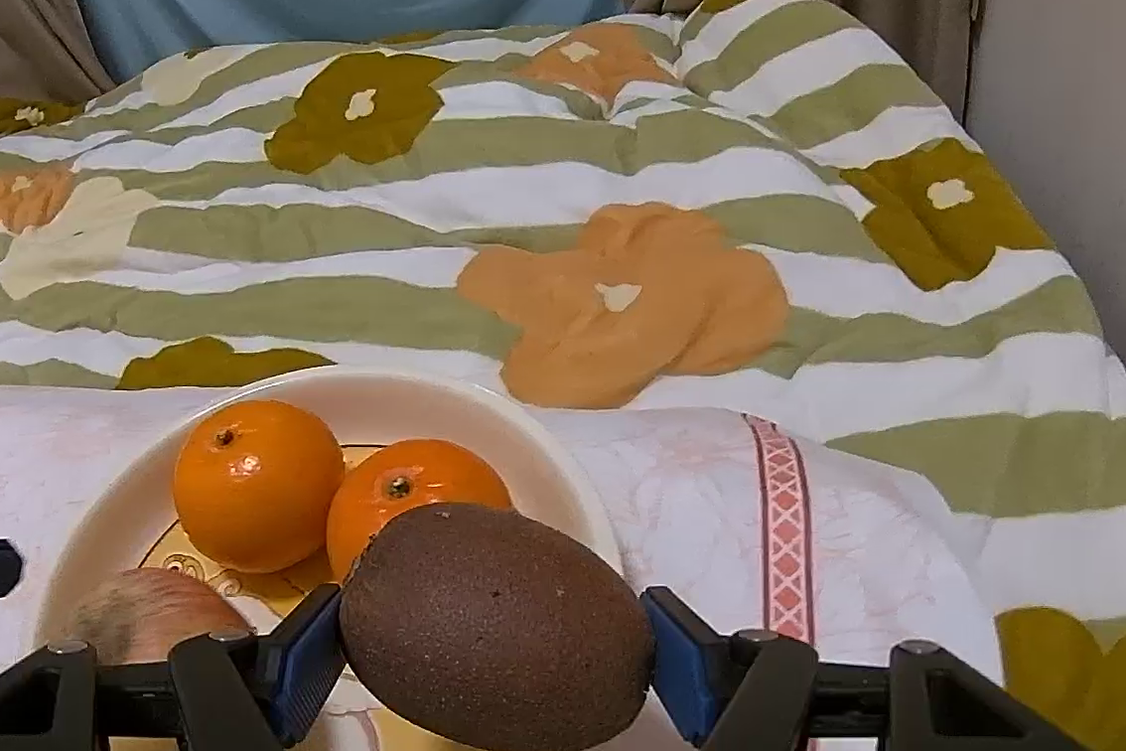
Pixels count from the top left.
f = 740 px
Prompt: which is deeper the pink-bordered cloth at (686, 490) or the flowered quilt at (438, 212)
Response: flowered quilt

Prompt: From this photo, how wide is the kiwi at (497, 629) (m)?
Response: 0.057

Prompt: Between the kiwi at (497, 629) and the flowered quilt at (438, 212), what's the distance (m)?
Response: 0.659

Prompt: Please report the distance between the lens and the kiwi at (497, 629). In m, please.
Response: 0.115

